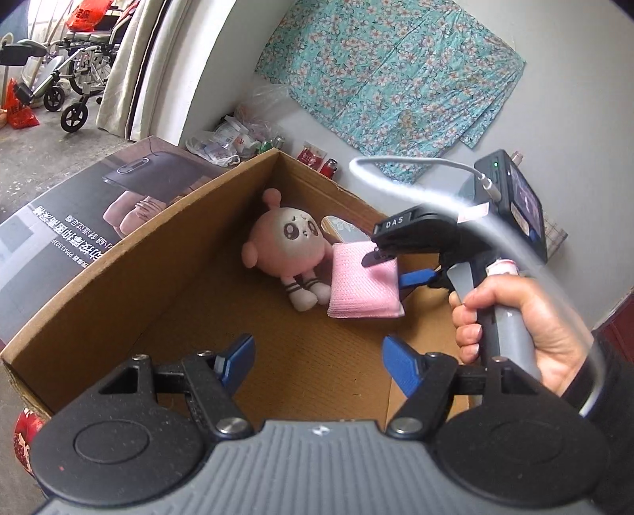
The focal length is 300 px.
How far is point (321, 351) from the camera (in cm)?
31.8
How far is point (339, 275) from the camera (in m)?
0.358
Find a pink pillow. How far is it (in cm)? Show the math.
Pixel: (361, 292)
Edges: (332, 280), (398, 279)
Apparent size = sqrt((398 - 332)^2 + (280 - 279)^2) = 66 px
Physical size ≈ 7.8 cm
Depth = focal length * physical size / apparent size = 300 * 7.8 / 66 = 35.5 cm
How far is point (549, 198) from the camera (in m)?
1.516
